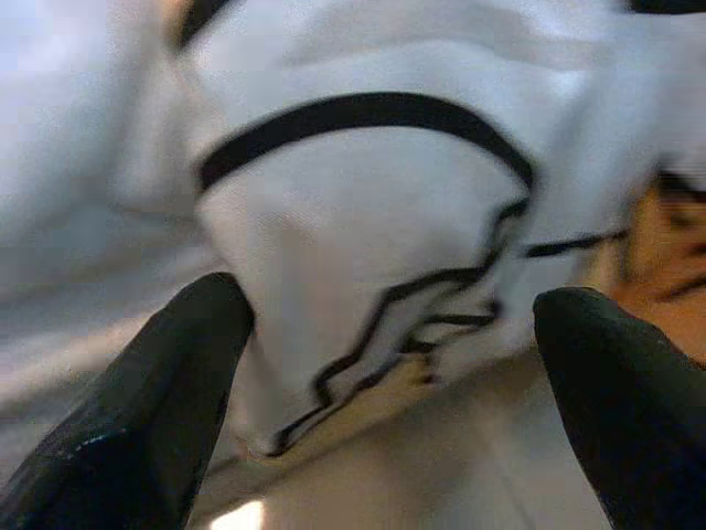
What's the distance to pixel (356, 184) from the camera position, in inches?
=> 3 in
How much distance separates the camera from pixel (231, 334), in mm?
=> 84 mm
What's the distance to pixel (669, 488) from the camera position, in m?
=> 0.06 m
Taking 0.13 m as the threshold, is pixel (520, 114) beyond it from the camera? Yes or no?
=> No
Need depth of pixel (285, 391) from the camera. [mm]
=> 115 mm
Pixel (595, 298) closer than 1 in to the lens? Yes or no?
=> No
